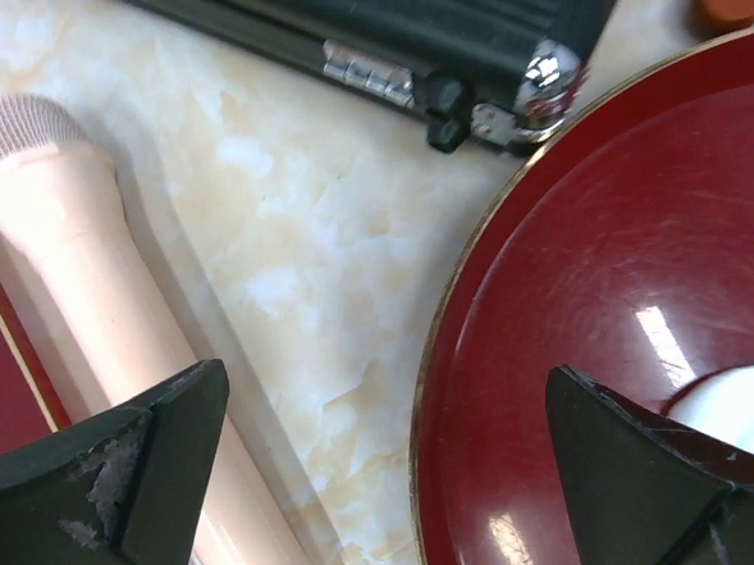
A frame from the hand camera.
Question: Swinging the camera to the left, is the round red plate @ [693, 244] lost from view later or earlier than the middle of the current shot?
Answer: earlier

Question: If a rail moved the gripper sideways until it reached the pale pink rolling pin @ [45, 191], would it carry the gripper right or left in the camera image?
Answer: left

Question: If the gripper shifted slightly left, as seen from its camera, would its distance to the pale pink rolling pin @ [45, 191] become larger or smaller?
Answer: smaller

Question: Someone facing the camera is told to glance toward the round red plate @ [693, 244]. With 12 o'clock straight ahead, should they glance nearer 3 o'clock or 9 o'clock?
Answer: 9 o'clock

